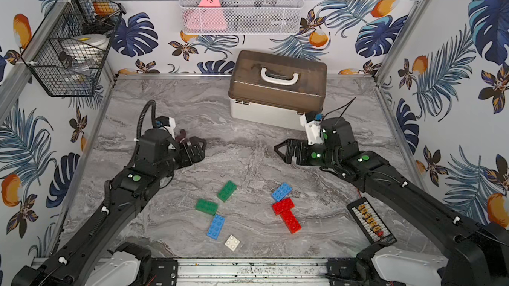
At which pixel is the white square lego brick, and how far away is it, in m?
(232, 242), 0.801 m
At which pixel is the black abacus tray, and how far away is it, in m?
(364, 212), 0.850 m
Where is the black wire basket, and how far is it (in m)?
(68, 56), 0.838 m
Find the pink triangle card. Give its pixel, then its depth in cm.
(205, 17), 89.0 cm
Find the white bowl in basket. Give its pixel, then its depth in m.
(101, 40), 0.851 m
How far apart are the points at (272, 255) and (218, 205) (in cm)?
21.3
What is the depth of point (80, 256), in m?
0.443
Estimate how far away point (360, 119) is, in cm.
109.5
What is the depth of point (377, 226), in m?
0.829
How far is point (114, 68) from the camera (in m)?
1.251
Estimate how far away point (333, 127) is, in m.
0.638
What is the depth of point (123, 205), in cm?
52.8
